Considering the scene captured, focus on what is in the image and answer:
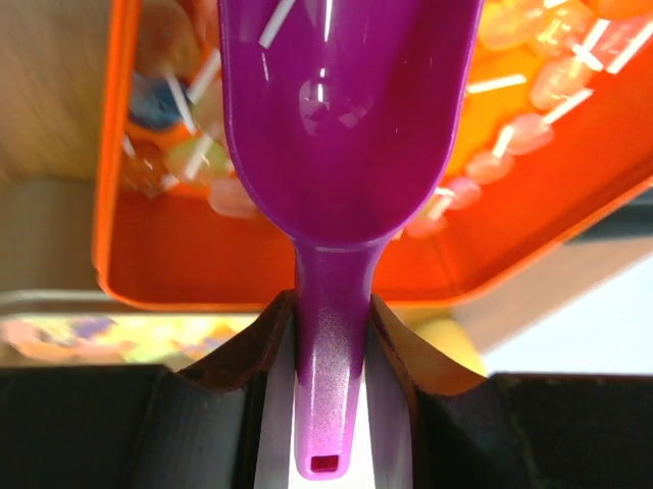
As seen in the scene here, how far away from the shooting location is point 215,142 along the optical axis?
151 millimetres

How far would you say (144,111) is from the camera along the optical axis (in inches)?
5.14

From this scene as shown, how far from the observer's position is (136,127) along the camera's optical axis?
0.137 m

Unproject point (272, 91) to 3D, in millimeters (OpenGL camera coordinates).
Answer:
(-15, 40, -99)

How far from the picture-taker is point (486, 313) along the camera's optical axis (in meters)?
0.486

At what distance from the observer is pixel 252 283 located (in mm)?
166

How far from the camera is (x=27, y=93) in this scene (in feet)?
0.419

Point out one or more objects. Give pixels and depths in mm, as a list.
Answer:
- purple scoop [347, 122]: 105 mm
- candies [513, 144]: 172 mm

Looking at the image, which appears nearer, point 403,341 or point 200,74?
point 403,341

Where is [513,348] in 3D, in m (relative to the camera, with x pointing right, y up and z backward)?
(0.296, -0.162, -0.658)

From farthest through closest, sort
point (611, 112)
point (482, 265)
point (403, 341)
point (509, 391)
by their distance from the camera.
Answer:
1. point (482, 265)
2. point (611, 112)
3. point (403, 341)
4. point (509, 391)

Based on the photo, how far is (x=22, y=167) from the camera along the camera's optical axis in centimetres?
15.2

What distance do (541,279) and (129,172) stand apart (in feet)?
1.326

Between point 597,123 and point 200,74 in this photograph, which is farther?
point 597,123

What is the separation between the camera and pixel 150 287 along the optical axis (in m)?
0.145

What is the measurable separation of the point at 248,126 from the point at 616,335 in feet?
1.836

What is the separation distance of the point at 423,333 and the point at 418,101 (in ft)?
1.263

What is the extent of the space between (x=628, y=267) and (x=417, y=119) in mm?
477
